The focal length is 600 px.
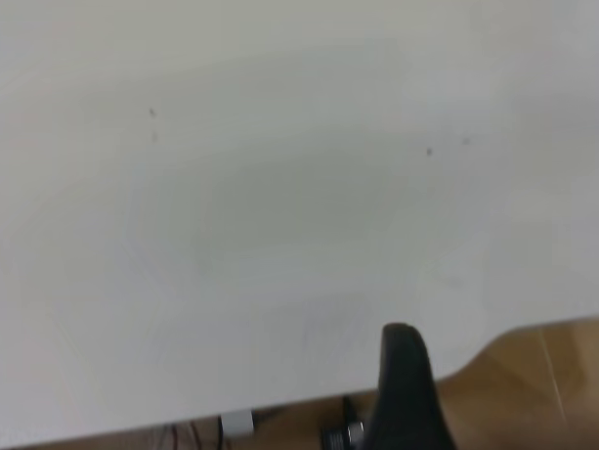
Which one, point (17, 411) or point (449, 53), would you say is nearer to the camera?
point (17, 411)

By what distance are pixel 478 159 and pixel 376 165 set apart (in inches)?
2.92

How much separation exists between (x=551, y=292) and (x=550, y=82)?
160 mm

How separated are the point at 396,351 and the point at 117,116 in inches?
16.00

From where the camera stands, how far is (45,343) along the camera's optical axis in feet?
1.373

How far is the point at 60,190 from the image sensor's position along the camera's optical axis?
0.454m

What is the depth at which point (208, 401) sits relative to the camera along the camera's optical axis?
39.9cm

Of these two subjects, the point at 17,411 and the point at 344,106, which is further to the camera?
the point at 344,106

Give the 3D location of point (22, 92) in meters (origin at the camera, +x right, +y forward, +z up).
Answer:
(-0.218, 0.481, 0.104)

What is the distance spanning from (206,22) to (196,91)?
0.063 metres

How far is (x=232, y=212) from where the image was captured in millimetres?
440

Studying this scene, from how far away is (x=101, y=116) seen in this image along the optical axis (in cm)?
47.0

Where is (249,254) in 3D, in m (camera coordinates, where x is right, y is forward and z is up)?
(-0.036, 0.429, -0.021)

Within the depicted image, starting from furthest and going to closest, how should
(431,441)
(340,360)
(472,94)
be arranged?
(472,94)
(340,360)
(431,441)

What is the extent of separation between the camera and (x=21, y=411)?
405mm

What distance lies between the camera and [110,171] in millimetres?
456

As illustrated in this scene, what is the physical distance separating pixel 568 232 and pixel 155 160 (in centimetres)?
30.3

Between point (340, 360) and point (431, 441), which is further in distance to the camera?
point (340, 360)

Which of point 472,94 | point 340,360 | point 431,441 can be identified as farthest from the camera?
point 472,94

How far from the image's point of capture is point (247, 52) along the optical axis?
479 mm

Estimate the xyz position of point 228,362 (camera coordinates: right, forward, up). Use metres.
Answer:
(-0.048, 0.407, -0.093)

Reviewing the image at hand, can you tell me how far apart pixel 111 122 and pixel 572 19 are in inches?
14.37

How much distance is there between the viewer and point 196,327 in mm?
415
